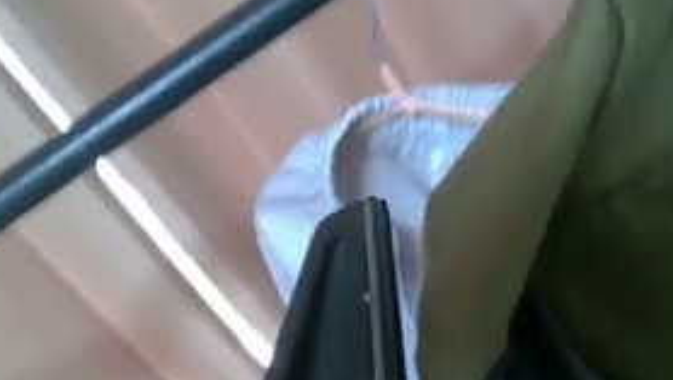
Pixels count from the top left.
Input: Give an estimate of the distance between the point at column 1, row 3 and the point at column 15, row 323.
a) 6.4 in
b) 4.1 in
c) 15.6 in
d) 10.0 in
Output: d
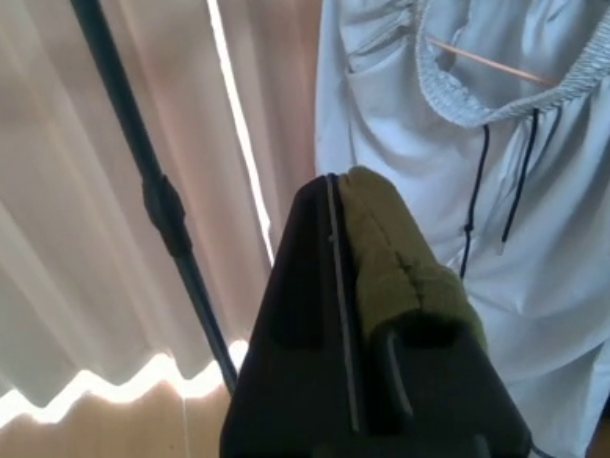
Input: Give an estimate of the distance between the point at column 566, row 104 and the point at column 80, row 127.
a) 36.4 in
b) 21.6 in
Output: b
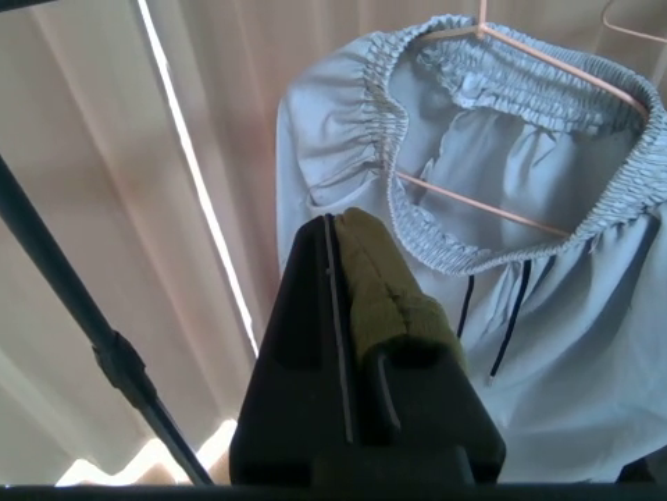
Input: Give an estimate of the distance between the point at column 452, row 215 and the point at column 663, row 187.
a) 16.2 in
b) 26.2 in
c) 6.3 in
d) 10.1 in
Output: c
